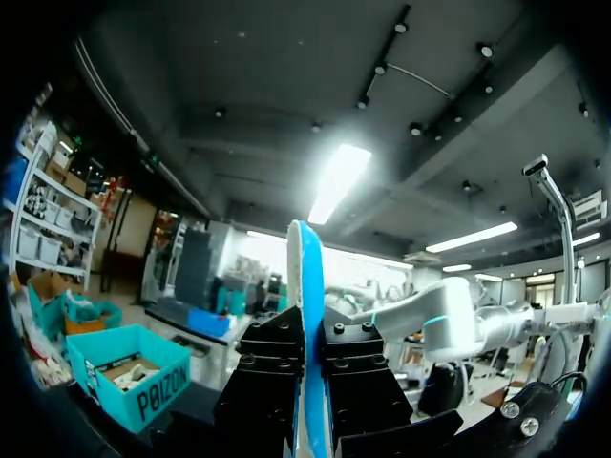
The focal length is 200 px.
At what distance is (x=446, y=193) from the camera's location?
240.2 cm

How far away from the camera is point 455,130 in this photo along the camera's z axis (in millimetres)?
1239

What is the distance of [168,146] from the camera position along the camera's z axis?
2120 millimetres

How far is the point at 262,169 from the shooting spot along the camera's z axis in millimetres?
3022

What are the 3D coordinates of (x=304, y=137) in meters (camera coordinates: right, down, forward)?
(-0.083, -1.206, 2.327)

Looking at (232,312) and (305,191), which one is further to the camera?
(305,191)

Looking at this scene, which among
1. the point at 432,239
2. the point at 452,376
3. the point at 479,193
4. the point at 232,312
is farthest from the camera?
the point at 432,239

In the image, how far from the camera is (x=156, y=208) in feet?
11.352

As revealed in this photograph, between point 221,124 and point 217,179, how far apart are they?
1560 mm

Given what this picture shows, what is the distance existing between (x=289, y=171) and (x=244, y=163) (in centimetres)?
74.6

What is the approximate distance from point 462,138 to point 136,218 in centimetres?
500.3

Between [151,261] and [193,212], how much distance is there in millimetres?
1544

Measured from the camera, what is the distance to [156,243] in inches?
134.18

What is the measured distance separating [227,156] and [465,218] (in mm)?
4121

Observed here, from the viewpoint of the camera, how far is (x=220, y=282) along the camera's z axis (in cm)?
200.2

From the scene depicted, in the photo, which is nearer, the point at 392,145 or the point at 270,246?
the point at 392,145

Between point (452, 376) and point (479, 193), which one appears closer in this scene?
point (452, 376)

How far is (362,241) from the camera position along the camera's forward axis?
4.485 m

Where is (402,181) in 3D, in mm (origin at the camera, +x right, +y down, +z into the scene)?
(1115, -639, 2227)

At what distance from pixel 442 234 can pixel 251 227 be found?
163.52 inches

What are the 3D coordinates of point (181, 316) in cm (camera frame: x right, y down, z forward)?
(-112.6, 71.8, 139.9)

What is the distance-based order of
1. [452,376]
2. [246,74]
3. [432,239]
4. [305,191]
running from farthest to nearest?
[432,239]
[305,191]
[246,74]
[452,376]

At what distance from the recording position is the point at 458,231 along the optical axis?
10.500ft
